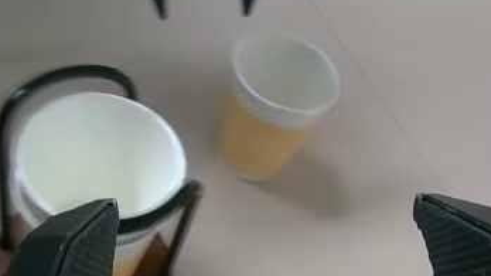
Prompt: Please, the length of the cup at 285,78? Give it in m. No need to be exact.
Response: My estimate is 0.10 meters.

